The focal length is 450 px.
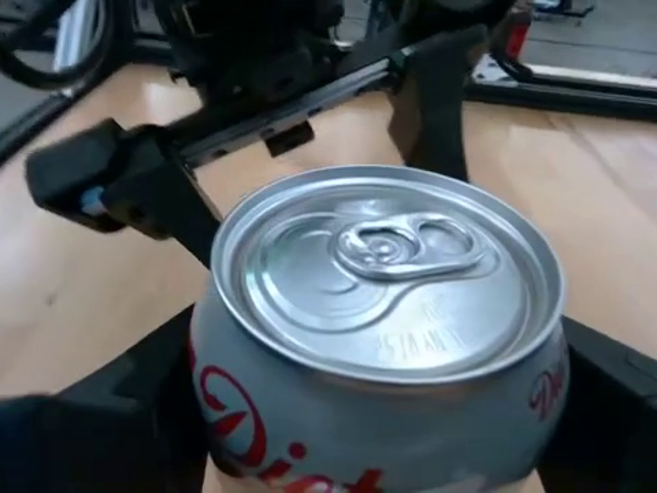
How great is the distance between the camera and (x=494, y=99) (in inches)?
21.21

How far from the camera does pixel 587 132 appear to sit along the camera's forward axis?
1.643 ft

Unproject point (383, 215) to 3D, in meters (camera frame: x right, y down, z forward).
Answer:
(0.010, -0.006, 0.085)

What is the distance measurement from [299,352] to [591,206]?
1.214ft

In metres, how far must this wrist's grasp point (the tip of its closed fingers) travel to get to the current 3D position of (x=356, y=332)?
0.044

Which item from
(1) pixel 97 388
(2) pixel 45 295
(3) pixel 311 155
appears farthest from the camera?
(3) pixel 311 155

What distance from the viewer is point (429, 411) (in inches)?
2.43

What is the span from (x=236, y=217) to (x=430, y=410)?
0.045m

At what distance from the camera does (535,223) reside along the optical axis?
33.0cm

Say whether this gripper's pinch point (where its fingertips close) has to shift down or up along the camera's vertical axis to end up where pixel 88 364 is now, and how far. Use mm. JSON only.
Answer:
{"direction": "down", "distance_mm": 32}

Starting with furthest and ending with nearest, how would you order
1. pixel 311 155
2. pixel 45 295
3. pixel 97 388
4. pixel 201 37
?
pixel 311 155, pixel 45 295, pixel 201 37, pixel 97 388

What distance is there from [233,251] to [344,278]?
1.9 centimetres

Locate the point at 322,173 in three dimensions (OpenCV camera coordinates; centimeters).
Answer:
(-0.1, -1.5, 9.3)

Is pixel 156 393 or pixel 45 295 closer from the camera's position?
pixel 156 393

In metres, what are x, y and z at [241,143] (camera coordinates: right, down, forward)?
(-0.033, -0.039, 0.170)

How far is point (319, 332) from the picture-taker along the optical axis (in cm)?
6.6

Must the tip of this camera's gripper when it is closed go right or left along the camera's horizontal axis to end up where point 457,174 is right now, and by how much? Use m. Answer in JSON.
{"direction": "right", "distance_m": 0.041}

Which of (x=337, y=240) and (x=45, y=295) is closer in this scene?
(x=337, y=240)

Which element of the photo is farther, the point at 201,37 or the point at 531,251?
the point at 201,37

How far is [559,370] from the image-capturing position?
72mm

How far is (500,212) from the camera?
0.288ft

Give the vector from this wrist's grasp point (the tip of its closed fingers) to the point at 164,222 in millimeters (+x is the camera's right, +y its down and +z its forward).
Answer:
(-61, -27, 40)

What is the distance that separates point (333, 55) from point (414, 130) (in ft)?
0.132

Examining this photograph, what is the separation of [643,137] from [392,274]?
0.565m

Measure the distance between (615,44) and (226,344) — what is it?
424.9cm

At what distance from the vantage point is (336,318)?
68mm

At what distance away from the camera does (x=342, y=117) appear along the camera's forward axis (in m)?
0.455
